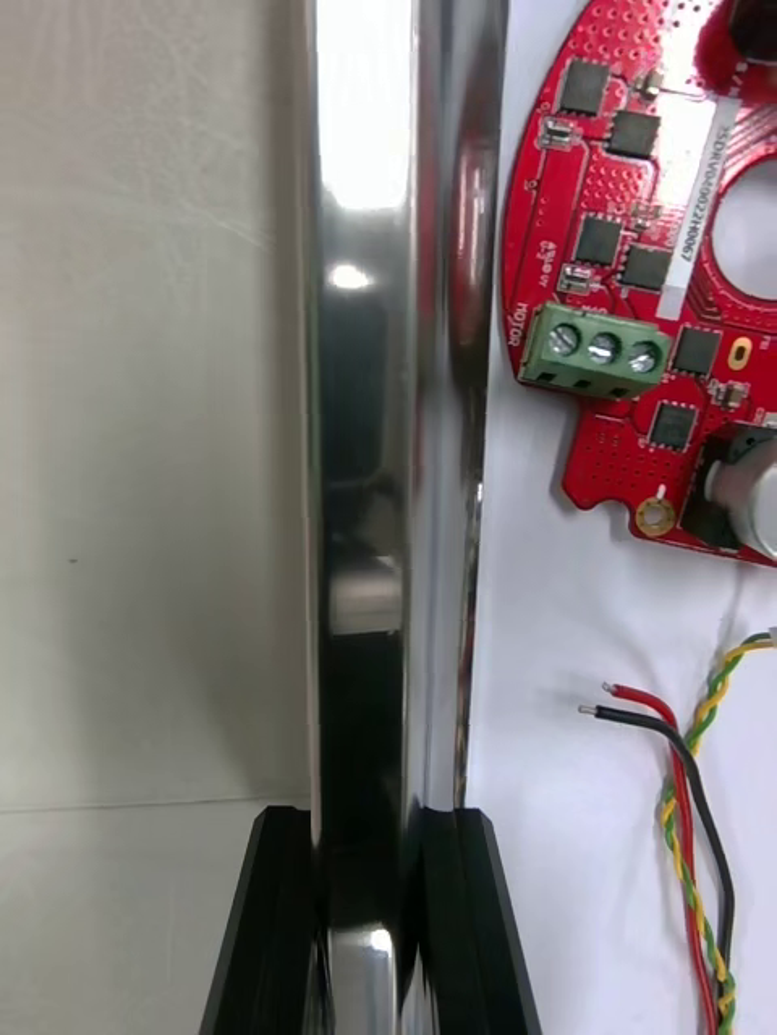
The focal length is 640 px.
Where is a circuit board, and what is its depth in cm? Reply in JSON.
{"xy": [622, 173], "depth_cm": 9.2}
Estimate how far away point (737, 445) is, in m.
0.097
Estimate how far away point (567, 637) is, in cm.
11.0
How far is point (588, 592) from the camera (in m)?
0.108
